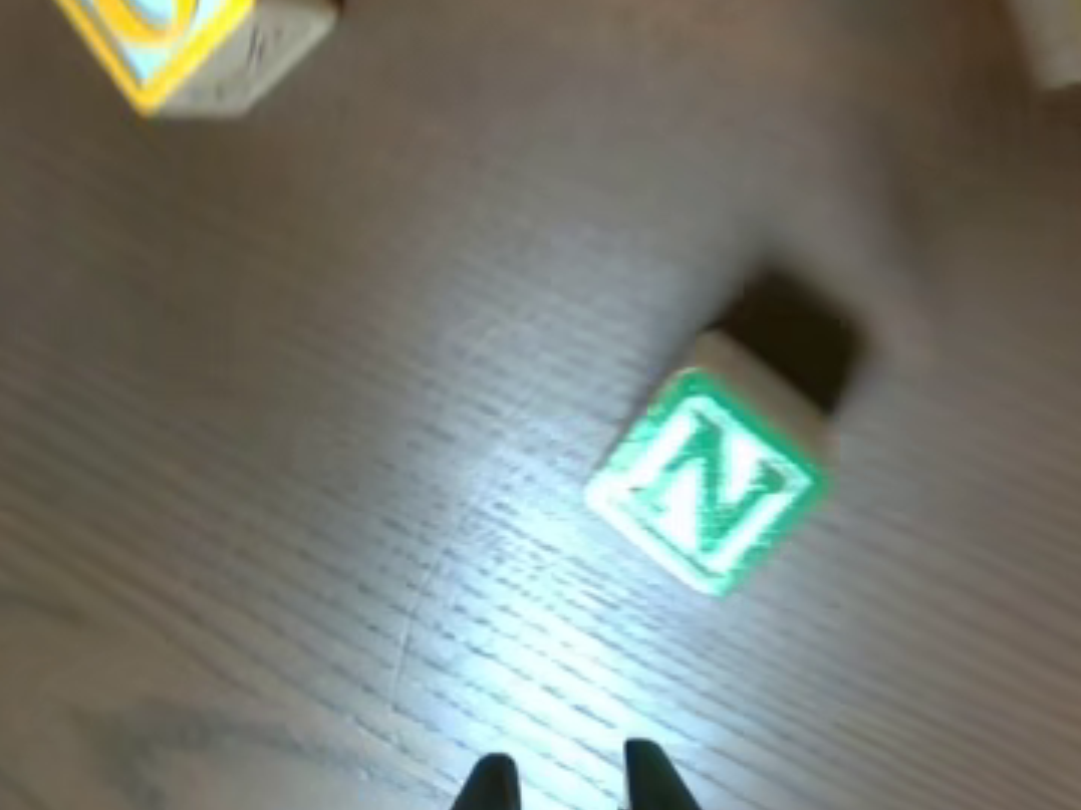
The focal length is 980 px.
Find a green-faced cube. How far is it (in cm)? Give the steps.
Pixel: (709, 486)
Endpoints: (646, 412), (791, 525)
Size in pixels = √((791 − 646)² + (525 − 412)²) = 184 px
Real size ≈ 2.9 cm
Depth = focal length × real size / size in pixels = 980 × 2.9 / 184 = 15.4 cm
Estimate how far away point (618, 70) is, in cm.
16.9
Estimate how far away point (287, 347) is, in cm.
20.2
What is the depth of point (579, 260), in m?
0.18
